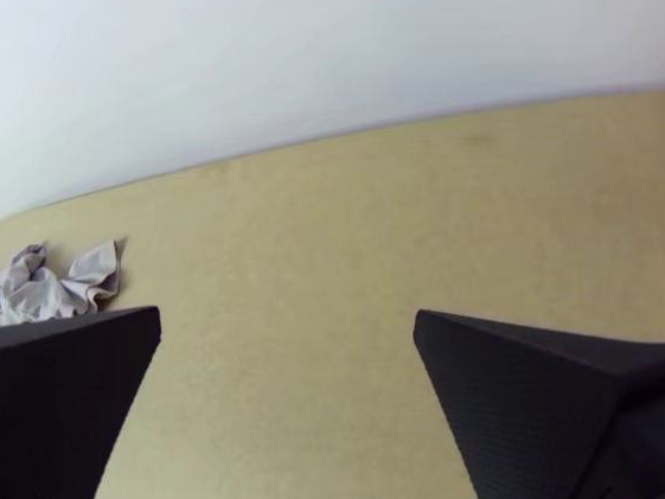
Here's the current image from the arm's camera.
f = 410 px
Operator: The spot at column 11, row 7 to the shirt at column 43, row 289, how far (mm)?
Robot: about 347 mm
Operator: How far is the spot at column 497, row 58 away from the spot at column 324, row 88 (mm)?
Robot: about 191 mm
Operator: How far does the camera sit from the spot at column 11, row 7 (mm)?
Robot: about 279 mm
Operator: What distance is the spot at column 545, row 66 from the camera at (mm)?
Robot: about 365 mm
